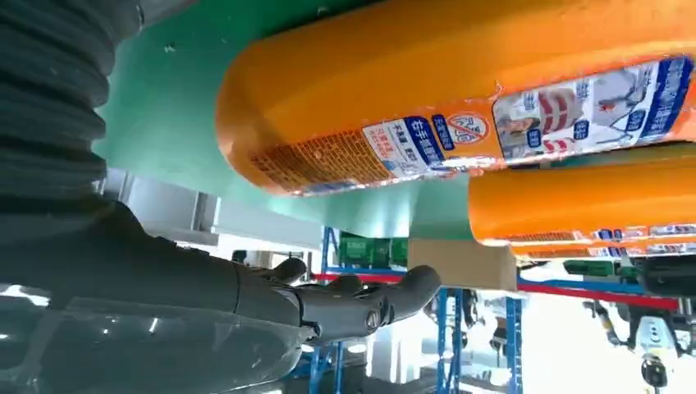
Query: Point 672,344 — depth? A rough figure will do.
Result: 287 centimetres
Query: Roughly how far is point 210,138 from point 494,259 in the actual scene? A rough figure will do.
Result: 67 centimetres
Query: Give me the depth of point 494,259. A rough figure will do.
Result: 78 centimetres
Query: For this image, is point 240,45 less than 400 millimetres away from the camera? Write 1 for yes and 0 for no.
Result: 1
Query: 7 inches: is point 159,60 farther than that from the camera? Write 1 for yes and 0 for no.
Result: 1
